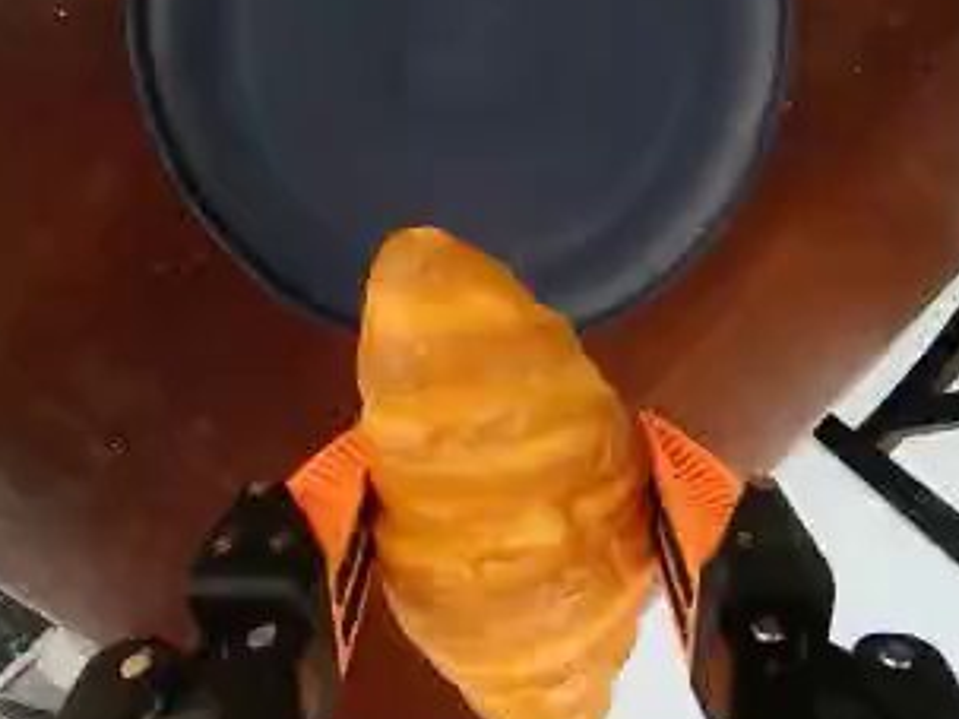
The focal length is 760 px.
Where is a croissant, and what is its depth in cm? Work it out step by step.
Location: (501, 445)
Opposite edges: (377, 510), (647, 479)
Apparent size = sqrt((647 - 377)^2 + (510 - 479)^2) = 272 px
True size: about 5.8 cm
Depth = focal length * true size / apparent size = 760 * 5.8 / 272 = 16.2 cm
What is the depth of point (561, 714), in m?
0.174
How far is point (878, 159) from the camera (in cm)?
32.7
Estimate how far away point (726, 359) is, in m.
0.344
